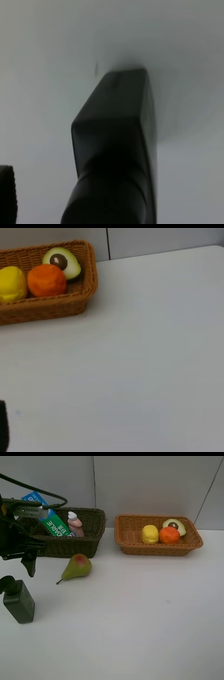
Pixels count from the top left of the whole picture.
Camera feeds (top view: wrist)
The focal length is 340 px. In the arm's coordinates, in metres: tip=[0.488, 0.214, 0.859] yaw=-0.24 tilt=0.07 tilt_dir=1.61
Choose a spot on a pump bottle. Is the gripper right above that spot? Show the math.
Pump bottle: pixel (116, 134)
Spot straight below the gripper: (125, 143)
Error right in the image ≈ -0.004 m
Error up in the image ≈ 0.004 m
Image right, in the arm's axes = (cos(yaw), sin(yaw)) = (cos(-0.24), sin(-0.24)) = (0.971, -0.238)
Image up, in the arm's axes = (-sin(yaw), cos(yaw)) = (0.238, 0.971)
Move = error right · image right + error up · image up = -0.004 · (0.971, -0.238) + 0.004 · (0.238, 0.971) = (-0.003, 0.005) m
Goal = tip + move = (0.488, 0.214) + (-0.003, 0.005) = (0.485, 0.219) m
Length of the move = √((-0.003)² + 0.005²) = 0.006 m
Lined up (within 0.02 m)? 0.006 < 0.02, so yes
